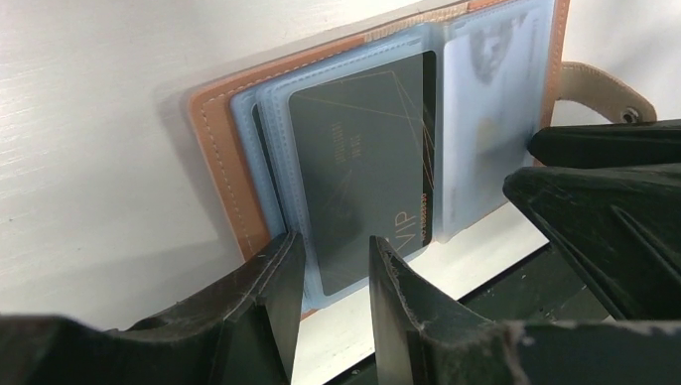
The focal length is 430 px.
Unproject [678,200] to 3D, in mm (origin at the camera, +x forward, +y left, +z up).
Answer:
(128, -102, -3)

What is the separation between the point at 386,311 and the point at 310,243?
7.3 cm

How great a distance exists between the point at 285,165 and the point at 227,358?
0.252 ft

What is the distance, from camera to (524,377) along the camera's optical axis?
0.03m

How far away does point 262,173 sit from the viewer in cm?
13.3

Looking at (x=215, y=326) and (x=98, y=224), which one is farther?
(x=98, y=224)

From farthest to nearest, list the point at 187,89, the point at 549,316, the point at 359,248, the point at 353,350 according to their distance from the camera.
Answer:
the point at 549,316 → the point at 353,350 → the point at 359,248 → the point at 187,89

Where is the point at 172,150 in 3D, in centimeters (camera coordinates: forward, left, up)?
(12.4, 4.8, 1.2)

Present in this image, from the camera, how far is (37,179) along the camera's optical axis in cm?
10.9

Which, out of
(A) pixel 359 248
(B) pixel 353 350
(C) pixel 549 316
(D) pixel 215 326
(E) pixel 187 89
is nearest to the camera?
(D) pixel 215 326

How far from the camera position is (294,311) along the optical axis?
13.1cm

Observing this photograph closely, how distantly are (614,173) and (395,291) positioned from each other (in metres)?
0.10

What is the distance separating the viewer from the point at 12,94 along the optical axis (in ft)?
0.33

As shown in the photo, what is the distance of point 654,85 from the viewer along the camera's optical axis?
0.868ft

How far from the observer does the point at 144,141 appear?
11.9 cm

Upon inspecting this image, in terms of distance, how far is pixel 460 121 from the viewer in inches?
6.51

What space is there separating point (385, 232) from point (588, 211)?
72 mm

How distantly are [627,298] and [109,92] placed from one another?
173 millimetres

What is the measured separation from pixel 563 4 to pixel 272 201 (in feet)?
0.48

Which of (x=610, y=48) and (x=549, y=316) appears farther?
(x=549, y=316)

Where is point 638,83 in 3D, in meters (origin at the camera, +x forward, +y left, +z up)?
(0.253, -0.179, 0.065)

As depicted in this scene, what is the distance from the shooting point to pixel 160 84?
0.379ft

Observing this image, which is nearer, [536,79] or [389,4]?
[389,4]
